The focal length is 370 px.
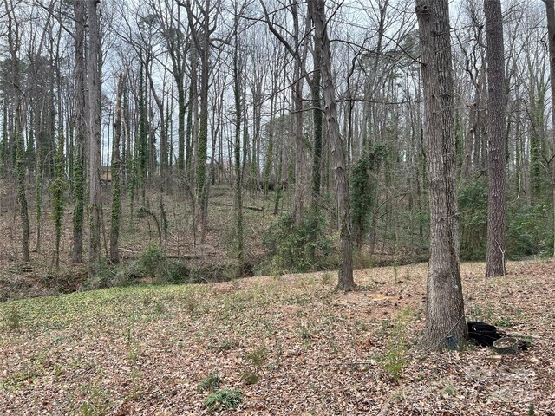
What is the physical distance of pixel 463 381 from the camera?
341 cm

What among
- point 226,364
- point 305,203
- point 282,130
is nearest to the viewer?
point 226,364

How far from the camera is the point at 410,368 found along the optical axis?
377cm

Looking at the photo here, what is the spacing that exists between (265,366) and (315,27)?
7251 millimetres

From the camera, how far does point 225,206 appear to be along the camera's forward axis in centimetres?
2470

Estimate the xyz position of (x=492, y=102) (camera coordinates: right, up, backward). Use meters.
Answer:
(5.01, 2.45, -8.66)

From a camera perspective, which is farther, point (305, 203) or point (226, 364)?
point (305, 203)

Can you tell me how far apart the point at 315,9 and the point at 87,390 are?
27.1 ft

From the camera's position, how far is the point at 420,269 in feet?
42.9

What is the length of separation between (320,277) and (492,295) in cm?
542

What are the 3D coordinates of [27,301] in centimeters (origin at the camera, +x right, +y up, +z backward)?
(-752, -280, -1121)

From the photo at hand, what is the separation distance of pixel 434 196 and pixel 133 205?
2314 cm

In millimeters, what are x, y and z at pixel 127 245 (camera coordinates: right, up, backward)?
(-7032, -1763, -17422)

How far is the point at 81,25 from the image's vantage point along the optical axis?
1539 cm

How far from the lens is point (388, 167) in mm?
17656

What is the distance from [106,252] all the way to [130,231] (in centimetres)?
547

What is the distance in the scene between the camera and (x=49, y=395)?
15.3 ft

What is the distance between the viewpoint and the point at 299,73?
17672mm

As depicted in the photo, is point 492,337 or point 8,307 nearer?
point 492,337

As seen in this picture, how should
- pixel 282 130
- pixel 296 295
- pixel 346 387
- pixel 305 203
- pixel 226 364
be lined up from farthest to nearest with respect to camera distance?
pixel 282 130, pixel 305 203, pixel 296 295, pixel 226 364, pixel 346 387

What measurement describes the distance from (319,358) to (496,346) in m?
1.93

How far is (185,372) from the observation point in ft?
15.4

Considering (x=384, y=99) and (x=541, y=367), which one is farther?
(x=384, y=99)
